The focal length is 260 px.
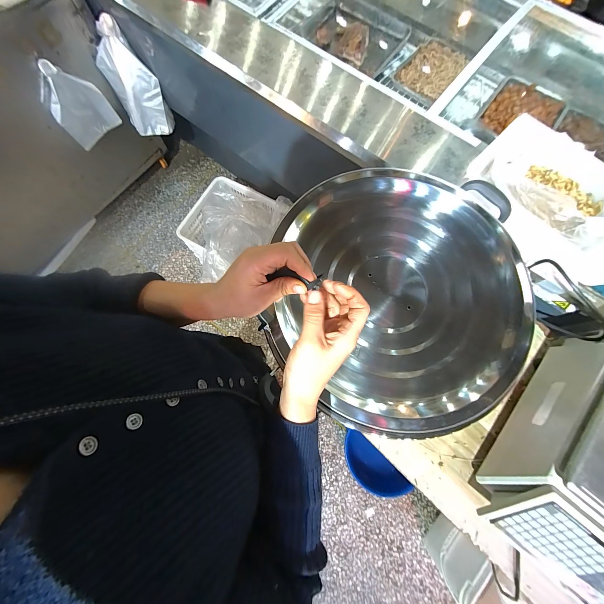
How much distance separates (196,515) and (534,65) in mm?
1764

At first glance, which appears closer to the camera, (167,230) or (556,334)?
(556,334)

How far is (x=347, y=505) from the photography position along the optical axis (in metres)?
1.182

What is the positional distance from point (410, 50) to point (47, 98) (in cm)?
145.2

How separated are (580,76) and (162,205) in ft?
6.615

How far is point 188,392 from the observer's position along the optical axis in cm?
23.2

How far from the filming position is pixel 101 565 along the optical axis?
0.139m

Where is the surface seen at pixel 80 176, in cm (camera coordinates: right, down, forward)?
(-98.0, -55.3, 116.8)

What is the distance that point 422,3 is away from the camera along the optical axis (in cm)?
133.3

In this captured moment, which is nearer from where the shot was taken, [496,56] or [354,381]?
[354,381]

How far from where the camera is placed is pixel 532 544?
0.457m

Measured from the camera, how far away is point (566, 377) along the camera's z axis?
52.8cm

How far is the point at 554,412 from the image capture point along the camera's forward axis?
500mm

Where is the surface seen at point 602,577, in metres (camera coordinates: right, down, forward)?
(0.483, 0.444, 0.425)

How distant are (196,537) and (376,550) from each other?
55.15 inches

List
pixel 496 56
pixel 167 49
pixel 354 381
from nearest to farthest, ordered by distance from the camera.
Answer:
pixel 354 381 → pixel 167 49 → pixel 496 56

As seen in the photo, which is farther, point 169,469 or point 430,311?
point 430,311

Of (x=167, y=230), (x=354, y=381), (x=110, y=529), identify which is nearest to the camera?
(x=110, y=529)

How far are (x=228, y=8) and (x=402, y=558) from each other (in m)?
2.119

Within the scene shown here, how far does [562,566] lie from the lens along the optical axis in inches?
17.49

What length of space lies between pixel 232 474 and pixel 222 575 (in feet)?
0.196

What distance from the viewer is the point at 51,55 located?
88.3 centimetres

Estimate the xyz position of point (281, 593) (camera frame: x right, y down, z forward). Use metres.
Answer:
(-0.017, 0.249, 0.225)
